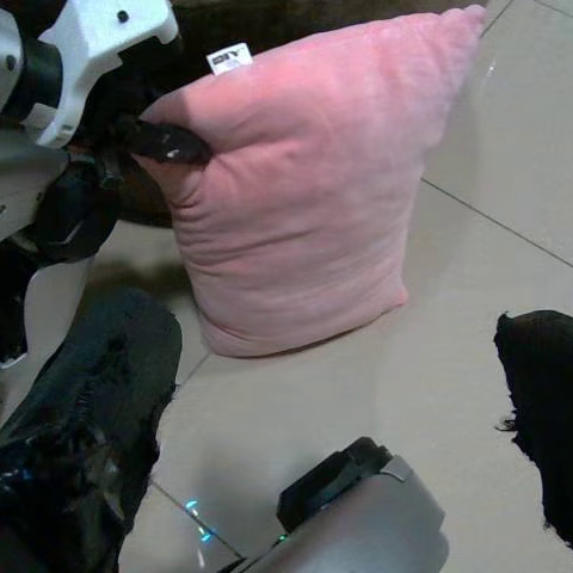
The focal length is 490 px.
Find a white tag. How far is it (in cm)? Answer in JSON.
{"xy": [236, 56], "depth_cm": 34.8}
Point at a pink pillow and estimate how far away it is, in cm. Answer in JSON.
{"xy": [321, 131], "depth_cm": 37.3}
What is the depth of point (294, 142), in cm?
37.3
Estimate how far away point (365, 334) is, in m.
0.61
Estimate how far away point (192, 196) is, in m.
0.40
